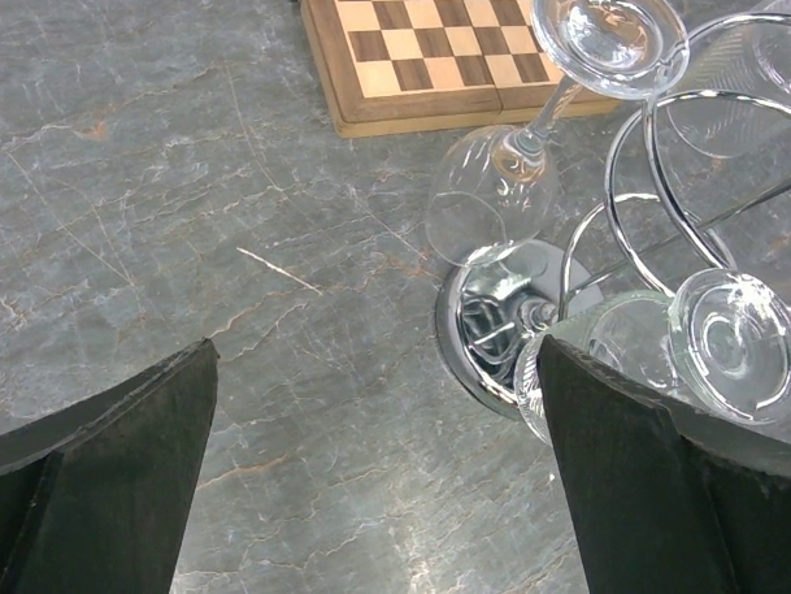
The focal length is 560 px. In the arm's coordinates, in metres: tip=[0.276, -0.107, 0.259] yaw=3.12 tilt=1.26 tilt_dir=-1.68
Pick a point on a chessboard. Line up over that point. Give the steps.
Chessboard: pixel (431, 61)
Going straight down, the gripper lands at: (286, 443)
Error right in the picture ≈ 0.099 m
Error up in the picture ≈ 0.312 m
Picture right, in the arm's axes = (cos(yaw), sin(yaw)) = (cos(3.12), sin(3.12)) = (-1.000, 0.022)
Picture up, in the arm's axes = (-sin(yaw), cos(yaw)) = (-0.022, -1.000)
Move = error right × picture right + error up × picture up = 0.099 × (-1.000, 0.022) + 0.312 × (-0.022, -1.000) = (-0.106, -0.310) m
Target = tip + move = (0.276, -0.107) + (-0.106, -0.310) = (0.170, -0.417) m
Distance to move = √((-0.106)² + (-0.310)²) = 0.328 m
Already lined up (within 0.02 m)? 0.328 ≥ 0.02, so no
